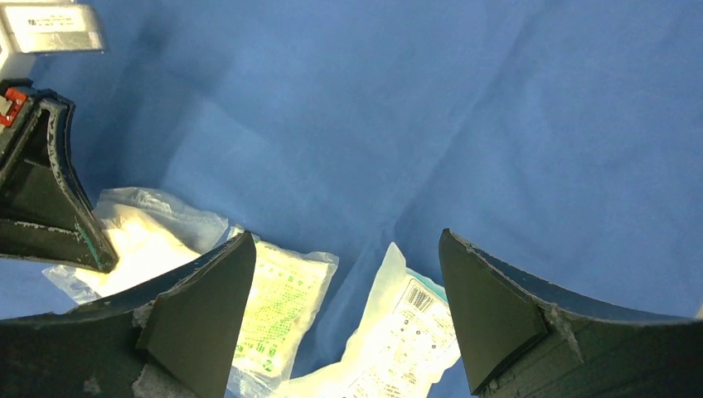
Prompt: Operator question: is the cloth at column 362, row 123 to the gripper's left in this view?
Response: Nope.

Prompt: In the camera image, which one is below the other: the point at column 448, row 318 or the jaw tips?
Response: The point at column 448, row 318.

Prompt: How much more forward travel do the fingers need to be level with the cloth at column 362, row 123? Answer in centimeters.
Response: 15.8 centimeters.

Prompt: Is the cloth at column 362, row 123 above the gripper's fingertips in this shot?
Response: Yep.

